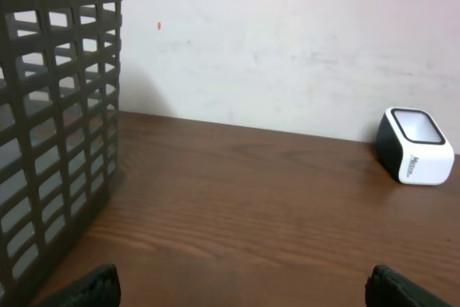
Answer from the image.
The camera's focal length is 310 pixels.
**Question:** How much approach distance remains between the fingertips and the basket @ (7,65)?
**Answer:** 0.10 meters in the pointing direction.

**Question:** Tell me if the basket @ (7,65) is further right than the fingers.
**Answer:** no

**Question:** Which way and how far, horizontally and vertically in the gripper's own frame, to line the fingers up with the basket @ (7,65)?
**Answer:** Move the gripper 0.13 meters left and 0.05 meters up.

